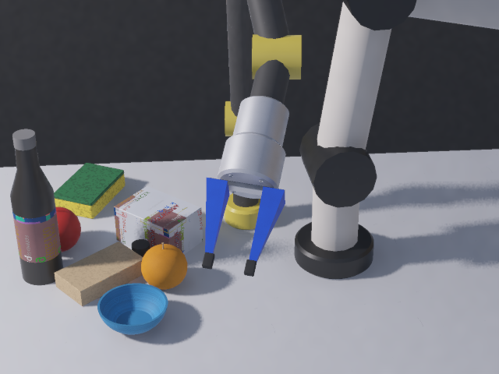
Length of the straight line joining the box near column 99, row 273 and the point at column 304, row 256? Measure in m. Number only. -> 0.30
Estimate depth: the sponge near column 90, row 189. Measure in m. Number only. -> 1.64
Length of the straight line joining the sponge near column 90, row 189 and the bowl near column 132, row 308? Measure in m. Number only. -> 0.29
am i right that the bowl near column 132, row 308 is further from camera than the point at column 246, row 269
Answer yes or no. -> Yes
